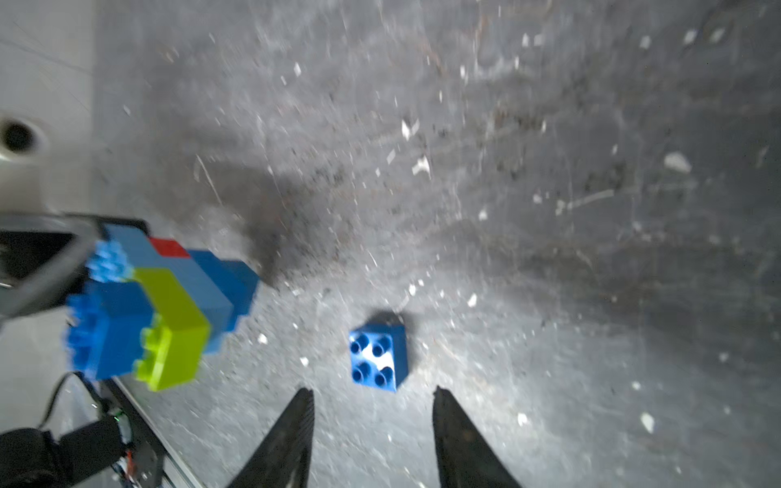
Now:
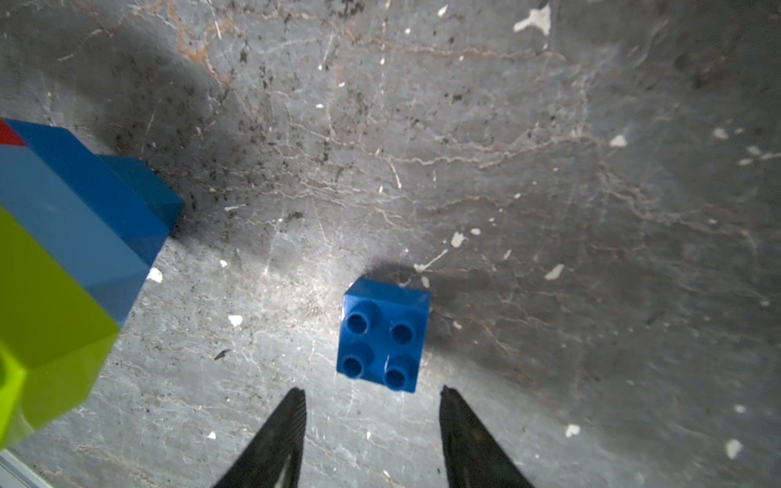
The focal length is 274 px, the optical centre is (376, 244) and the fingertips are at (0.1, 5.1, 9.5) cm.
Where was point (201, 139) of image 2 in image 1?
[280, 257]
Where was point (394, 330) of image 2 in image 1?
[373, 349]
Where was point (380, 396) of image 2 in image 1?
[391, 405]
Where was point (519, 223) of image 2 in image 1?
[443, 273]
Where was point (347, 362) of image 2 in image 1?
[354, 373]
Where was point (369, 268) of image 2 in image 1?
[368, 316]
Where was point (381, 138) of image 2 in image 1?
[362, 240]
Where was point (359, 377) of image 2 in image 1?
[373, 389]
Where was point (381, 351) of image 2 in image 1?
[374, 366]
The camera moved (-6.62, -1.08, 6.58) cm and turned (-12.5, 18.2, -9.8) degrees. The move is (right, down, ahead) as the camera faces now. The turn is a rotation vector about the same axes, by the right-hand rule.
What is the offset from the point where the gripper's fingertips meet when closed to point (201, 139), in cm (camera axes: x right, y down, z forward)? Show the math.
Match in image 1: (280, 257)
Lens distortion: small
Corrected for the turn = (280, 257) rotated by (12.5, -18.2, 9.8) degrees = (167, 164)
Disparity in x = 167 - 201 = -34 px
Pixels from centre = 167 - 376 = -209 px
Depth = (focal length * move right - pixels from centre * move ahead) / disparity = (274 * (-6.62) - (-209) * 6.58) / (-34) = (-1813.88 - (-1375.22)) / (-34) = -438.66 / (-34) = 12.9 cm
Right of the camera ~ -8.2 cm
Down from the camera ~ -4.6 cm
From the fingertips = (right, down, depth) - fingertips = (-8.2, -4.6, 12.9) - (0.1, 5.1, 9.5) = (-8.3, -9.7, 3.4) cm
Between the fingers? no
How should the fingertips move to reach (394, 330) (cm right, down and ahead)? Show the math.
Match in image 1: (373, 349)
Lens distortion: small
Corrected for the turn = (373, 349) rotated by (12.5, -18.2, 9.8) degrees = (272, 279)
Disparity in x = 272 - 394 = -122 px
Pixels from centre = 272 - 376 = -104 px
Depth = (focal length * move right - pixels from centre * move ahead) / disparity = (274 * (-6.62) - (-104) * 6.58) / (-122) = (-1813.88 - (-684.32)) / (-122) = -1129.56 / (-122) = 9.3 cm
Right of the camera ~ 0.6 cm
Down from the camera ~ 2.7 cm
From the fingertips = (right, down, depth) - fingertips = (0.6, 2.7, 9.3) - (0.1, 5.1, 9.5) = (0.5, -2.4, -0.2) cm
Between the fingers? no
